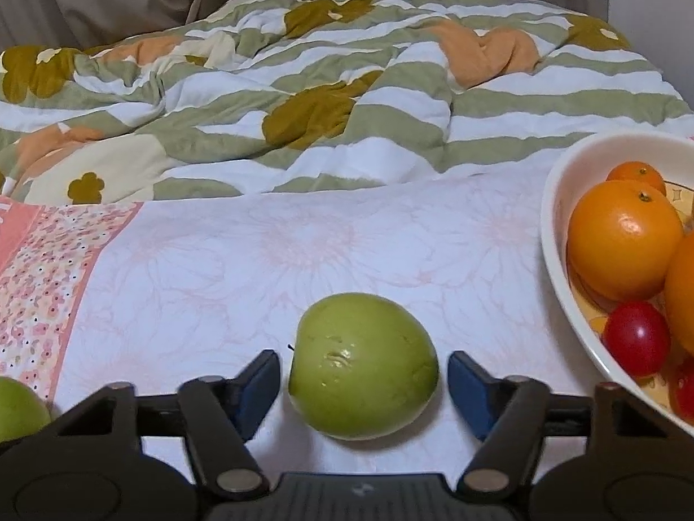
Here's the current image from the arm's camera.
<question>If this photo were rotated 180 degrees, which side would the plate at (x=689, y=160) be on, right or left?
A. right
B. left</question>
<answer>B</answer>
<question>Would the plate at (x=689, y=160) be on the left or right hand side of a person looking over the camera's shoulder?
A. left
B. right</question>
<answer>B</answer>
